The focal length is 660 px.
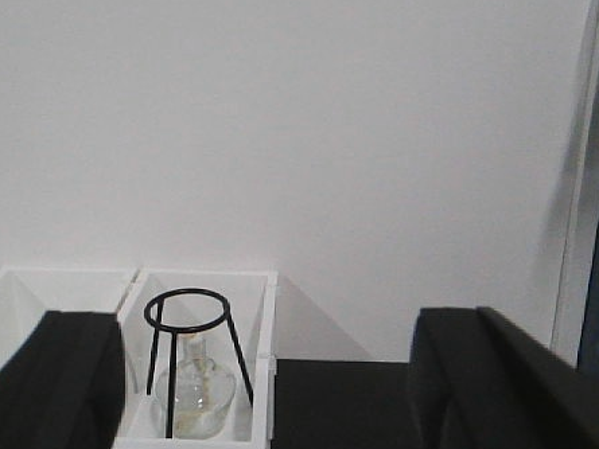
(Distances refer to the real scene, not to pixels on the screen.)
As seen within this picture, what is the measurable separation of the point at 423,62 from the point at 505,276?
0.258 metres

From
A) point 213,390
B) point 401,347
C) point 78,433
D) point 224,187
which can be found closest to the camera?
point 78,433

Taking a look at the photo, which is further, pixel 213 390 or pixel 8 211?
pixel 8 211

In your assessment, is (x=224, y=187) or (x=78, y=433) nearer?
(x=78, y=433)

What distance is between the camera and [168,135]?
699mm

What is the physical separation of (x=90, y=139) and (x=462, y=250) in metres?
0.423

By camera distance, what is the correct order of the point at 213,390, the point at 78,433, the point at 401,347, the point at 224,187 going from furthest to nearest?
the point at 401,347 > the point at 224,187 > the point at 213,390 > the point at 78,433

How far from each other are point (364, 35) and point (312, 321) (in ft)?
1.081

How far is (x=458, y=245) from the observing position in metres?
0.744

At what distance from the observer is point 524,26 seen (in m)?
0.658

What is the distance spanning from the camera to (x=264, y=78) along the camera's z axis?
2.221 feet

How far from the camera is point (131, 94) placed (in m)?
0.683

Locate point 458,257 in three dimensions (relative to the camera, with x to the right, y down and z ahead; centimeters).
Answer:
(17.5, 3.6, 74.9)

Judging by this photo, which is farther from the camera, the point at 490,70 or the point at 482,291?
the point at 482,291

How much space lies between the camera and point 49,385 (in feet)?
0.300

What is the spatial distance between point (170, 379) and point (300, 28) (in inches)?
14.24

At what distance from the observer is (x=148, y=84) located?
0.679 m

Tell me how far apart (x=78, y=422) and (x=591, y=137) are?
689mm

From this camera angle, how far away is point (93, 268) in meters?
0.757

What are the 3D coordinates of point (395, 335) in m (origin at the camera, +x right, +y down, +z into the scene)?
(0.109, 0.128, 0.785)

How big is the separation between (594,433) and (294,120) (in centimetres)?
63.1

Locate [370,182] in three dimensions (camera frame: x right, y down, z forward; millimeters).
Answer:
(76, -46, 717)

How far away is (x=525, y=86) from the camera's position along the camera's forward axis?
680mm
